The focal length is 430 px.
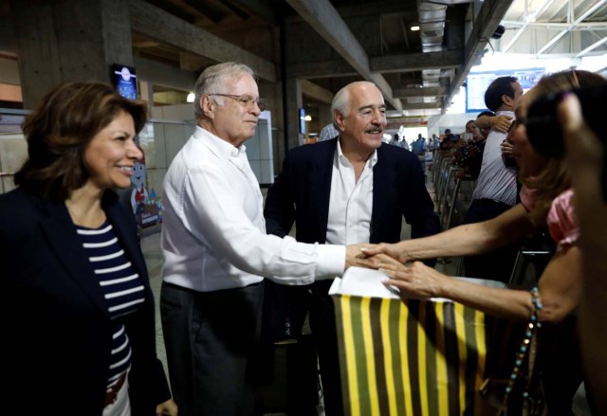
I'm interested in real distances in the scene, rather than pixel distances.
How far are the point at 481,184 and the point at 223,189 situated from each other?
2.32m

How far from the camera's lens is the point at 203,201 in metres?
1.41

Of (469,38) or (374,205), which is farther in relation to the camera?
(469,38)

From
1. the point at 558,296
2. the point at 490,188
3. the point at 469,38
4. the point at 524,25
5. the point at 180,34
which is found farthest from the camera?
the point at 524,25

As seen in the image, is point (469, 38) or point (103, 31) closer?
point (103, 31)

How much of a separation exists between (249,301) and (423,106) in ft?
103

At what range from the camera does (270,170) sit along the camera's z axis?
36.3 ft

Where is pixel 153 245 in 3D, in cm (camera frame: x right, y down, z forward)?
(-225, 57, 643)

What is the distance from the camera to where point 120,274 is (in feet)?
4.18

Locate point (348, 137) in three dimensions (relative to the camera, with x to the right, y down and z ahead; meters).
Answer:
(0.23, -0.35, 2.15)

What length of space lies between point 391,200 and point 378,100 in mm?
521

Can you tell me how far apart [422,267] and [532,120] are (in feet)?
1.99

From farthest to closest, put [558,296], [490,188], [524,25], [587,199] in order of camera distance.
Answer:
[524,25] → [490,188] → [558,296] → [587,199]

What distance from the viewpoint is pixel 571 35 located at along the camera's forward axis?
21656 mm

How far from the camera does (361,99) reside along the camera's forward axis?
215 centimetres

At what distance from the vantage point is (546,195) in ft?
3.77

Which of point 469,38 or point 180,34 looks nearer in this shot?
point 180,34

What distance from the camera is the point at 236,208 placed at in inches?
56.1

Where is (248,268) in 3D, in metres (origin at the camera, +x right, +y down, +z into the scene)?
(-0.18, 0.20, 1.40)

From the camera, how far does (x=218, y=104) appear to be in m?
1.65

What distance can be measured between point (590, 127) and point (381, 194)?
1.52 metres

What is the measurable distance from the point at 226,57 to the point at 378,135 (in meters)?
8.09

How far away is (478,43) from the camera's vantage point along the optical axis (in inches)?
307
